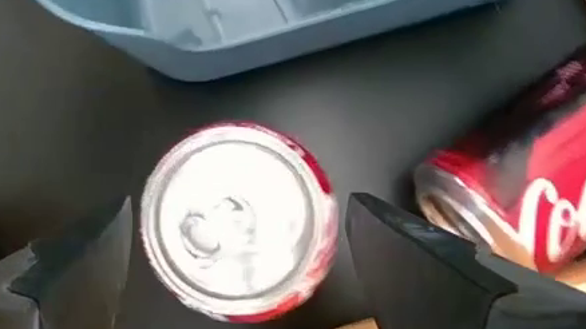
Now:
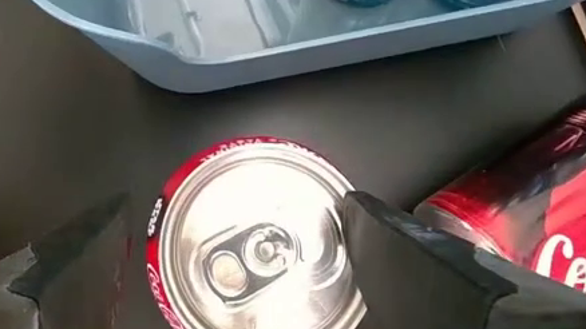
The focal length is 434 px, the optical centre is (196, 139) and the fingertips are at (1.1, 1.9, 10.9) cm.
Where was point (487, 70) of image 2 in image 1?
[486, 33]
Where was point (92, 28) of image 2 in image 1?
[101, 28]
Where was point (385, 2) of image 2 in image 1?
out of view
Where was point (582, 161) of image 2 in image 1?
[567, 112]
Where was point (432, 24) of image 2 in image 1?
out of view
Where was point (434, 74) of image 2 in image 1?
[435, 42]
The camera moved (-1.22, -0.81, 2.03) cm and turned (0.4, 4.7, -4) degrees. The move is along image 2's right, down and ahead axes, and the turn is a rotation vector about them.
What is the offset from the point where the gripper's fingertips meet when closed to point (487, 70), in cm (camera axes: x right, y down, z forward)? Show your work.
Match in image 1: (486, 33)
Lens distortion: small
Without the rotation = (486, 33) rotated by (-0.4, -4.7, 4) degrees = (443, 60)
Disparity in x = 443 - 487 = -44 px
Pixels from centre = 443 - 196 = 247 px
Depth = (focal length * move right - pixels from centre * move ahead) / disparity = (434 * (-1.22) - 247 * 2.03) / (-44) = (-529.48 - 501.41) / (-44) = -1030.89 / (-44) = 23.4 cm
Right of the camera ~ 15.9 cm
Down from the camera ~ -3.8 cm
From the fingertips = (right, down, depth) - fingertips = (15.9, -3.8, 23.4) - (1.1, 1.9, 10.9) = (14.8, -5.7, 12.5) cm
Between the fingers? no
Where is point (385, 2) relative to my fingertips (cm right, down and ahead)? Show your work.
Match in image 1: out of view, so can't triangulate
Estimated depth ~ 23.3 cm
Right of the camera ~ 10.3 cm
Down from the camera ~ -7.4 cm
From the fingertips = (right, down, depth) - fingertips = (10.3, -7.4, 23.3) - (1.1, 1.9, 10.9) = (9.2, -9.3, 12.4) cm
Between the fingers? no
